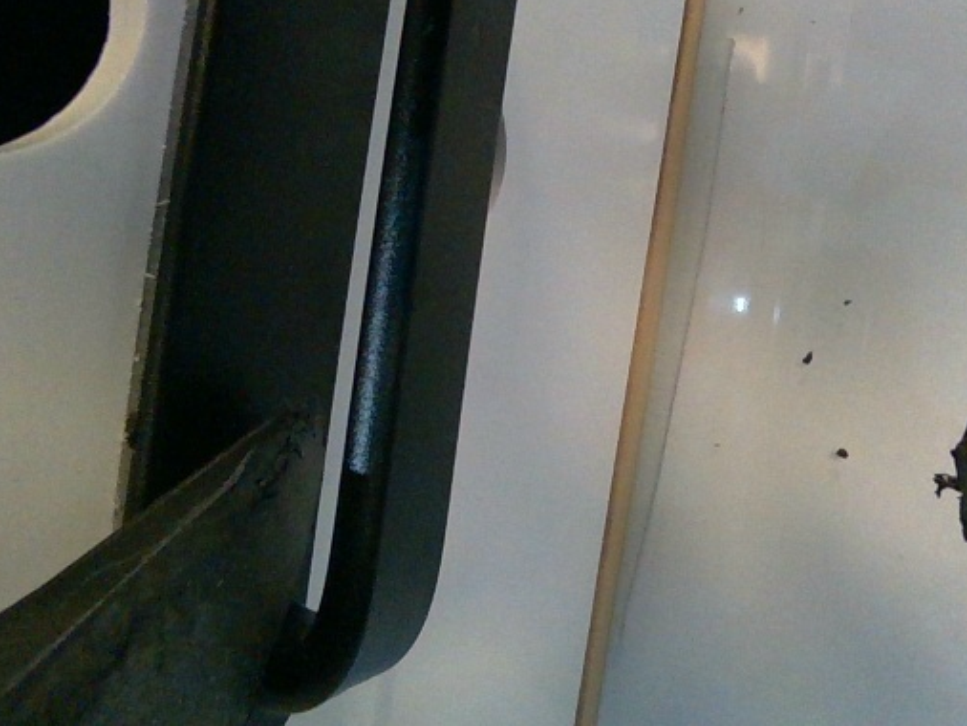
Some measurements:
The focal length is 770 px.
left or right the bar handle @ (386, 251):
Left.
